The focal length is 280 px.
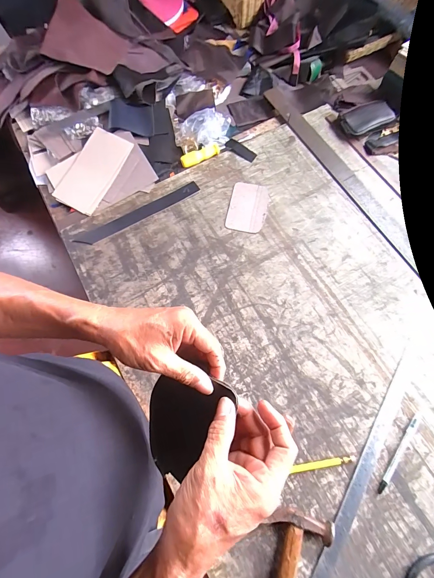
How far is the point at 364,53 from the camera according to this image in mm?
805

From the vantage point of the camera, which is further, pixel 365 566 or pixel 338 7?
pixel 338 7

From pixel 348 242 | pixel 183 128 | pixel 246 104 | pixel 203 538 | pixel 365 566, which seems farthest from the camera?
pixel 246 104

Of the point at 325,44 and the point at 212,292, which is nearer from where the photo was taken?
the point at 212,292

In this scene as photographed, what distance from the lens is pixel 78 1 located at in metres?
0.78

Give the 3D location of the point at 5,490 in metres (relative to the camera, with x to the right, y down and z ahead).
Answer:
(-0.134, 0.128, 0.176)

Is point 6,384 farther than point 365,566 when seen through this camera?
No

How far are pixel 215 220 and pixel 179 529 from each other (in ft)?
1.77

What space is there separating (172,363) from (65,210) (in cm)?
59.3

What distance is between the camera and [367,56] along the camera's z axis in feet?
2.74

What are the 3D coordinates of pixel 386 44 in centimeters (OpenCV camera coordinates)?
(49.8, -71.8, 81.7)

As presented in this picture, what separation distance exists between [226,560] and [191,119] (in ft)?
2.92

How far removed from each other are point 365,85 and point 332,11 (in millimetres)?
255

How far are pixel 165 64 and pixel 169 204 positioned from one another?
477 millimetres

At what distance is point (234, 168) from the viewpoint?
2.232 feet

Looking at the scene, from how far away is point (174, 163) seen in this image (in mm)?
695

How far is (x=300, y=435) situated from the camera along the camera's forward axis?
48.6cm

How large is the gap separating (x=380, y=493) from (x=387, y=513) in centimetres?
2.7

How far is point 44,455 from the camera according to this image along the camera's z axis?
0.21m

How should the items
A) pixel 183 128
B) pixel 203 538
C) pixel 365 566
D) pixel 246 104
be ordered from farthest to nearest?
pixel 246 104 > pixel 183 128 > pixel 365 566 > pixel 203 538

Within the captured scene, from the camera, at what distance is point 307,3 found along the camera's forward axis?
85.2 centimetres

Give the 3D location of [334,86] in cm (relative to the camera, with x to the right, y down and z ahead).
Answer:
(33.1, -56.9, 77.9)

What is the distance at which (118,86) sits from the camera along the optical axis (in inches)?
29.51
